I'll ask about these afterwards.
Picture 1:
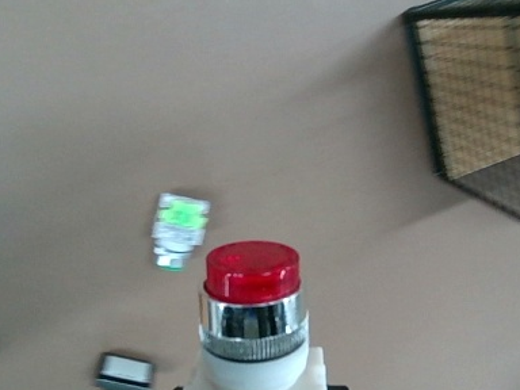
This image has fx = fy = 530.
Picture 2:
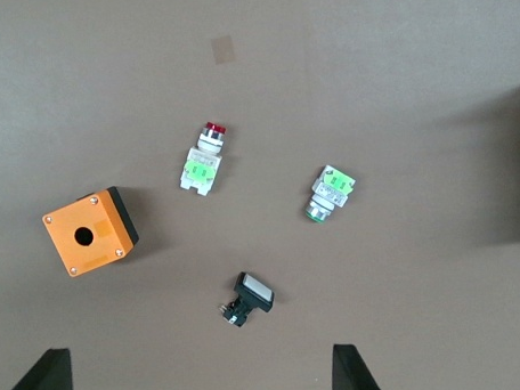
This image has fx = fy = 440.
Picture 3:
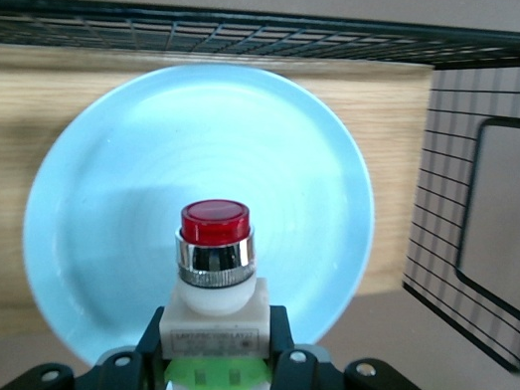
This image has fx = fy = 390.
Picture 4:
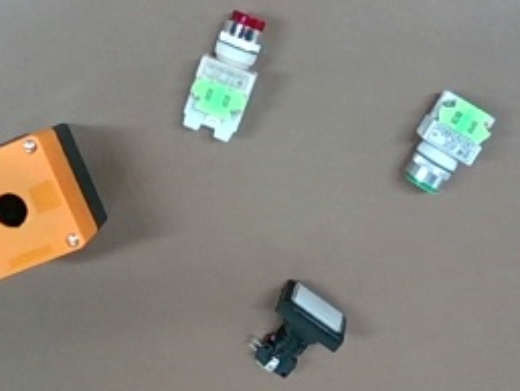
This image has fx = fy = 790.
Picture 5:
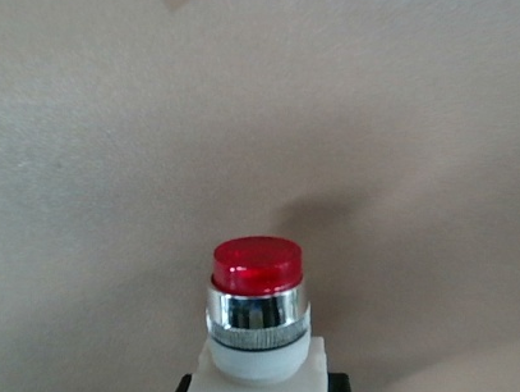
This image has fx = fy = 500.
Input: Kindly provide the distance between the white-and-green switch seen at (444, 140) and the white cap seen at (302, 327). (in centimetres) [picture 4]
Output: 15.5
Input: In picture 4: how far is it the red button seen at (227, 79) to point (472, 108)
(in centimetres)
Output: 15.8
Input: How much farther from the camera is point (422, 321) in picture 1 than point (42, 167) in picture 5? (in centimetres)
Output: 39.2
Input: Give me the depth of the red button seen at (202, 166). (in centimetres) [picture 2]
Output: 50.5
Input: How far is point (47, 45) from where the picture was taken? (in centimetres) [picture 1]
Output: 41.2
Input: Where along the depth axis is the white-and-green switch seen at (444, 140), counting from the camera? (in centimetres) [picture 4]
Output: 50.3
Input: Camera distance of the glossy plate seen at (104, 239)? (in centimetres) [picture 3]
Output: 20.3
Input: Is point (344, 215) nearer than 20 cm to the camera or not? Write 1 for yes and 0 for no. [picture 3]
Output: 0
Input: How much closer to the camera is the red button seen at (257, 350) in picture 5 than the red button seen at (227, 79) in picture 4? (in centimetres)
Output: 37.3
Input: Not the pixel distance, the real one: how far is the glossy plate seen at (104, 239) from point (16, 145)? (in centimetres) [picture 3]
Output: 6.4
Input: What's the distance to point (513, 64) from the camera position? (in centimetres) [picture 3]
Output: 20.4
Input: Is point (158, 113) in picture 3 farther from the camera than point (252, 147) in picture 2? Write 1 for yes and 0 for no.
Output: 0
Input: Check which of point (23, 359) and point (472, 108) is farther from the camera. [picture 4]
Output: point (23, 359)
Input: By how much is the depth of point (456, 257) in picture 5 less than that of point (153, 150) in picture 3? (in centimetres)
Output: 4.7
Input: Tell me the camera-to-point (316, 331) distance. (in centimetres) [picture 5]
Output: 16.3
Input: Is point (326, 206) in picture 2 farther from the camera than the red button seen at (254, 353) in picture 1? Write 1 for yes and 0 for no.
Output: 1
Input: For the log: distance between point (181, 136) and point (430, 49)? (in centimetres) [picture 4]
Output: 17.8
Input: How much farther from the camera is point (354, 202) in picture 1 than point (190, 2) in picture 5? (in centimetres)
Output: 35.4
